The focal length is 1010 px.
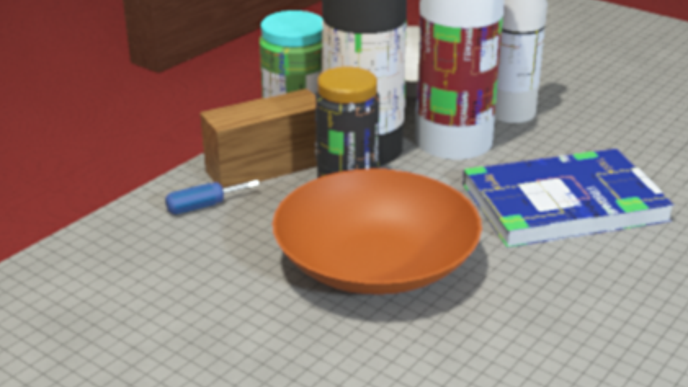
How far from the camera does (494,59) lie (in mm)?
1070

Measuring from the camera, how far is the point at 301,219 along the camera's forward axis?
96.6 centimetres

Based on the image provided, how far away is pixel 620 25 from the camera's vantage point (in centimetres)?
144.8

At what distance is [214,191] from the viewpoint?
1.021 metres

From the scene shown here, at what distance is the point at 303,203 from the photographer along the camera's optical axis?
97.5 cm

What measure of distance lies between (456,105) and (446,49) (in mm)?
64

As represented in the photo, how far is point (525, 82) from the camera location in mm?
1162

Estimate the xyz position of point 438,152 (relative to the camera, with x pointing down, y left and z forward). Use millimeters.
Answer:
(-45, -105, 1115)

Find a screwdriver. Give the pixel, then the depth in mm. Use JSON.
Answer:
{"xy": [200, 196], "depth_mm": 1015}

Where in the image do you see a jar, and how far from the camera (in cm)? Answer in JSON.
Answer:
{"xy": [347, 121], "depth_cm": 99.0}

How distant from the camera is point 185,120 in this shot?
2834mm

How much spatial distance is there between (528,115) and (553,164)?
140 millimetres

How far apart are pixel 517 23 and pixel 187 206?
42.0cm

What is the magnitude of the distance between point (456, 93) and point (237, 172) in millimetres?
246

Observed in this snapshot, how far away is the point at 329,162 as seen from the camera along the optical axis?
102.1 cm

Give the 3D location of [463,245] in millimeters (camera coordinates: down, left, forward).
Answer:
(48, -110, 926)
